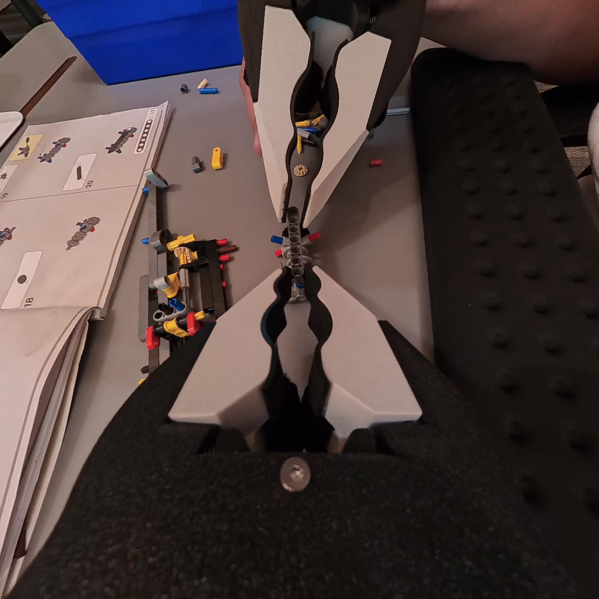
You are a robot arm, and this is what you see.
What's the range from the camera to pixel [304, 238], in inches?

7.1

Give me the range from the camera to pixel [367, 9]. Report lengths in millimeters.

124

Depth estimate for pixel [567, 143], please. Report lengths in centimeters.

25.1

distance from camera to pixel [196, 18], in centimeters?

28.5

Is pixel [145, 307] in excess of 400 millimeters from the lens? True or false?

False.

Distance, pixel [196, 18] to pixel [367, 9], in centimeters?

28.2

